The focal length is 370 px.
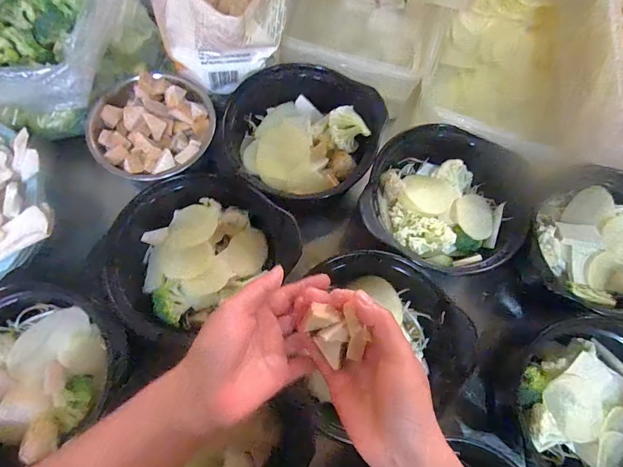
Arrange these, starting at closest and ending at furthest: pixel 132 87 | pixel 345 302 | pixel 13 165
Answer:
1. pixel 345 302
2. pixel 13 165
3. pixel 132 87

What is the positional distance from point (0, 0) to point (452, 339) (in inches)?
26.55

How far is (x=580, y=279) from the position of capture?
1.412 ft

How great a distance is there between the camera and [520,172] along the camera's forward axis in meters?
0.45

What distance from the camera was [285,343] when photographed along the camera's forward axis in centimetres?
31.0

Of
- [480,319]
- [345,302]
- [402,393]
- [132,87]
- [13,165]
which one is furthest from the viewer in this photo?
[480,319]

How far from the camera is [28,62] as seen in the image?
435 mm

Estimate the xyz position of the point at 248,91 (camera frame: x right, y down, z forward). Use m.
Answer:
(-0.079, -0.175, 0.453)

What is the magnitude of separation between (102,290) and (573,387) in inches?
19.13

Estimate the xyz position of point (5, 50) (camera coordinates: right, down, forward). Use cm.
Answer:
(-37.2, -22.2, 44.5)

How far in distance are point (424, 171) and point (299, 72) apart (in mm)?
205

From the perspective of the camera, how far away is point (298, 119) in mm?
462

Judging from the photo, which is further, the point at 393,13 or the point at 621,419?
the point at 393,13

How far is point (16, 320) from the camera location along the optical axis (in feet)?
1.25

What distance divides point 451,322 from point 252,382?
24.2 centimetres

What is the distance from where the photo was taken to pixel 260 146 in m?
0.45

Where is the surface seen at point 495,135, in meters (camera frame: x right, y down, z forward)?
(0.223, -0.119, 0.445)

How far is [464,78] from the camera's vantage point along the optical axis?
505 millimetres

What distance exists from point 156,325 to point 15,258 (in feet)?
0.48

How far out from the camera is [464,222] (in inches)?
16.36

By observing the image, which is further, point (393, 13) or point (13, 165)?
point (393, 13)

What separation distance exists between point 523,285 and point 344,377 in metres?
0.30
